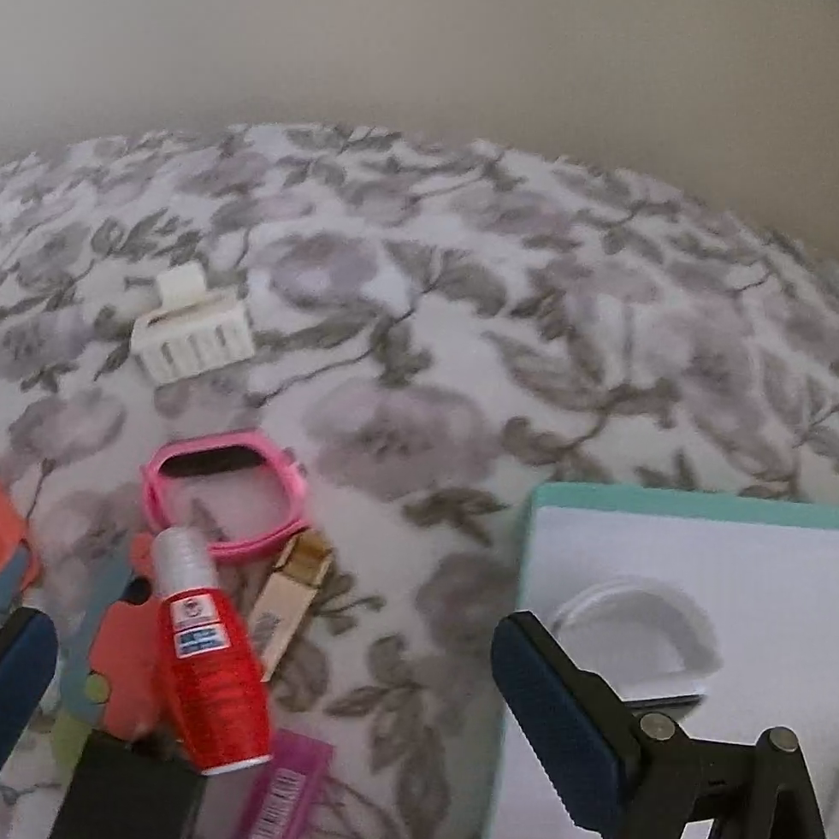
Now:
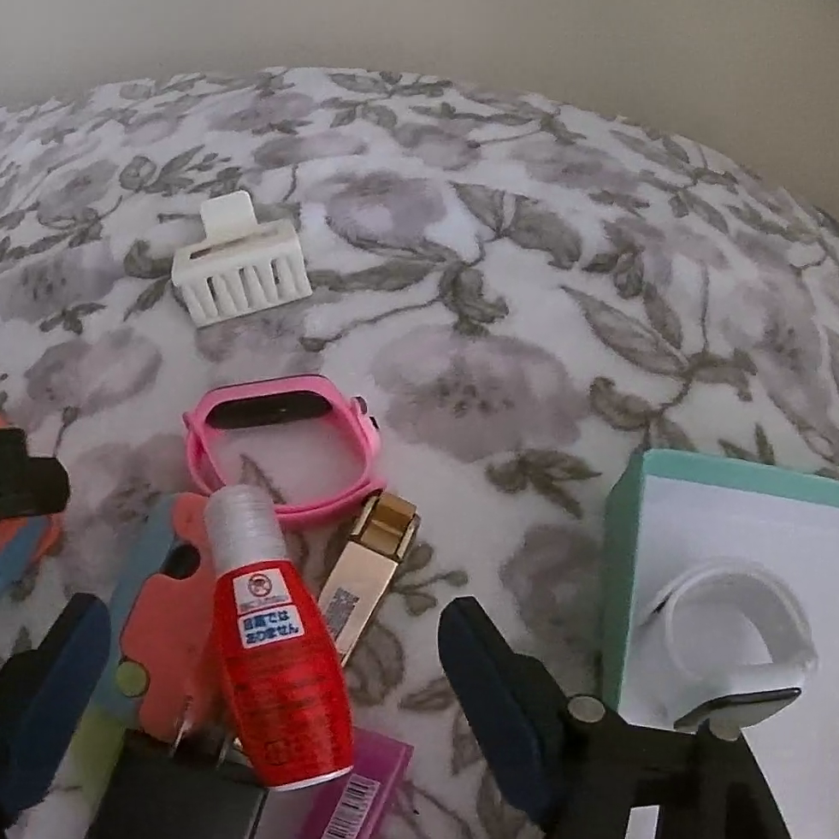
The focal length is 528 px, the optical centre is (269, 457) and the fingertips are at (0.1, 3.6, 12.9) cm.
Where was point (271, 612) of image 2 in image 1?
[201, 629]
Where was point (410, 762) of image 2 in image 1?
[334, 760]
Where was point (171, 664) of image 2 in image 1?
[129, 675]
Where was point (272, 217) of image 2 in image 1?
[222, 284]
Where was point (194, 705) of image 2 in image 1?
[148, 709]
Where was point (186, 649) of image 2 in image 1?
[142, 663]
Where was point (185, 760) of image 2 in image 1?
[139, 753]
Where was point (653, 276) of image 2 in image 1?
[577, 316]
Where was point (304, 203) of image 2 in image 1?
[252, 267]
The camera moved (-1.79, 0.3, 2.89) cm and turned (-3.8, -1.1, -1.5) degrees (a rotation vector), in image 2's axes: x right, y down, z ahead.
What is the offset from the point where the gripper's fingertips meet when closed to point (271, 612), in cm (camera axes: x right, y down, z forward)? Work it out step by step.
Same point in image 1: (201, 629)
Lens distortion: too large to triangulate
Estimated depth ~ 11.5 cm
Right of the camera = (x - centre x) * depth / focal length = (271 - 269) * 11.5 / 528 = 0.0 cm
Down from the camera = (y - centre y) * depth / focal length = (612 - 457) * 11.5 / 528 = 3.4 cm
Offset = (right, down, depth) - fingertips = (0.0, 3.4, 11.5) - (0.1, 3.6, 12.9) = (-0.1, -0.2, -1.4) cm
Between the fingers? yes
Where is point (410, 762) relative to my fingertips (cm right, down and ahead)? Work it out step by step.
Same point in image 1: (334, 760)
Lens distortion: too large to triangulate
Estimated depth ~ 12.6 cm
Right of the camera ~ 4.0 cm
Down from the camera ~ 8.5 cm
Offset = (right, down, depth) - fingertips = (4.0, 8.5, 12.6) - (0.1, 3.6, 12.9) = (3.9, 4.9, -0.3) cm
Between the fingers? no
